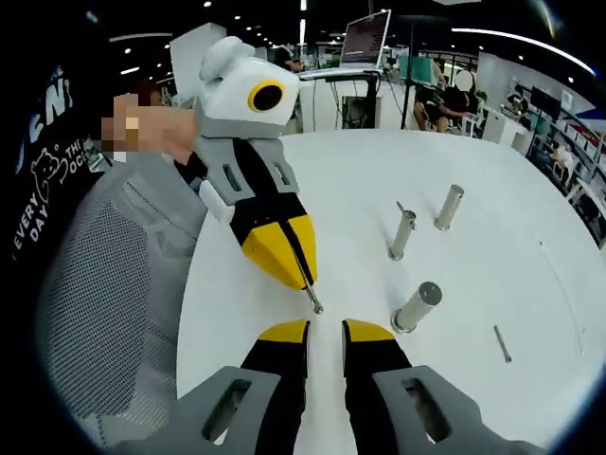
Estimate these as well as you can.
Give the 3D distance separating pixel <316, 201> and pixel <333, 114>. Estimated: 177.0cm.
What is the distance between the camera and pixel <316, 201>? Somewhere near 29.6cm.
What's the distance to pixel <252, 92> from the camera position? Around 10.8cm.
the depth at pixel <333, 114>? Somewhere near 168.6cm.
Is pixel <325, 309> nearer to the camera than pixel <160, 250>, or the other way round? It's pixel <325, 309>.
